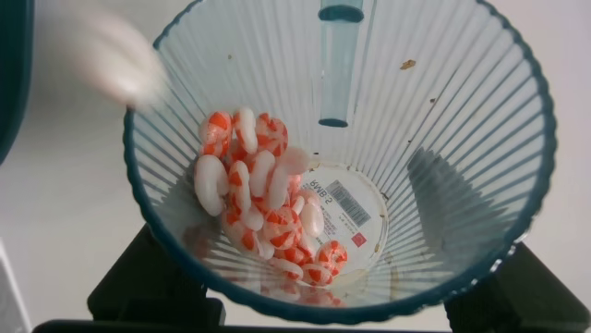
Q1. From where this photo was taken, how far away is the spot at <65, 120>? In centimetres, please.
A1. 21.7

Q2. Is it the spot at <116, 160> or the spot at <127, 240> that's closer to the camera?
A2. spot at <116, 160>

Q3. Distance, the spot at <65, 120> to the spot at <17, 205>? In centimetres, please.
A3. 9.6

